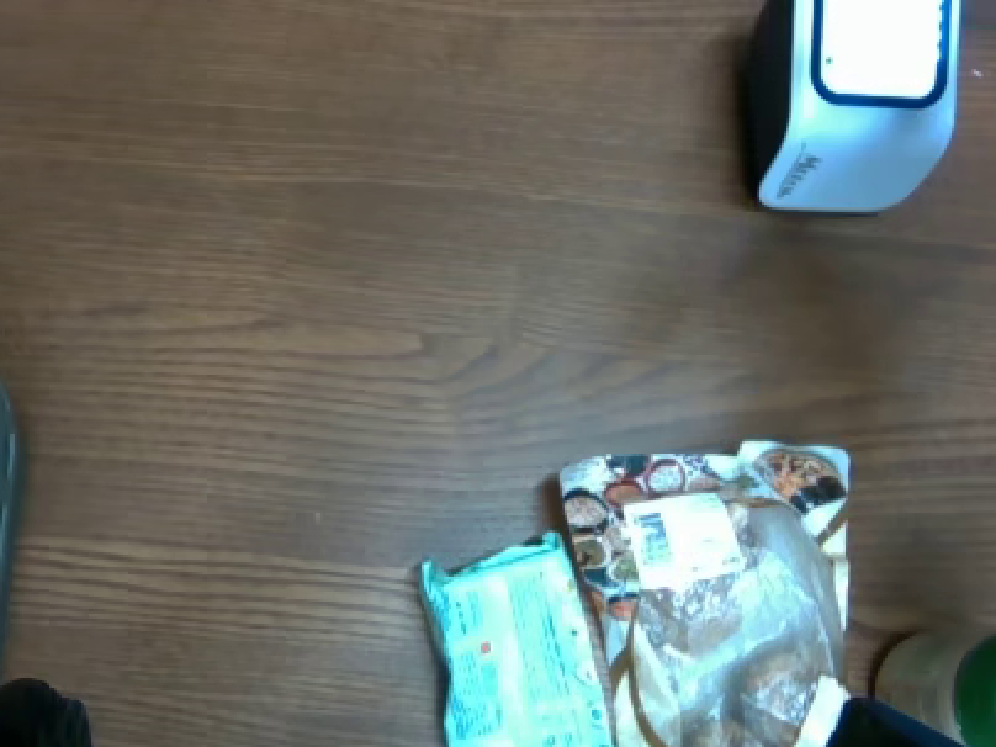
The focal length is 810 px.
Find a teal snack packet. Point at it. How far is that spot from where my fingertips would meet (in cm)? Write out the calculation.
Where the fingertips would meet: at (439, 731), depth ≈ 9.5 cm
Teal snack packet: at (528, 735), depth ≈ 36.0 cm
Ahead = object depth - fingertip depth = 36.0 - 9.5 = 26.5 cm
Right of the fingertips ≈ 3.7 cm
Down from the fingertips ≈ 9.6 cm
Straight-line distance = √(ahead² + right² + down²) = √(26.5² + 3.7² + 9.6²) = 28.4 cm
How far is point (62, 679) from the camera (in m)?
0.371
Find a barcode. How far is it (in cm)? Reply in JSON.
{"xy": [654, 538], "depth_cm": 37.3}
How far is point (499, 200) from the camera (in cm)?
44.9
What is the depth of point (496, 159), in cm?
45.6
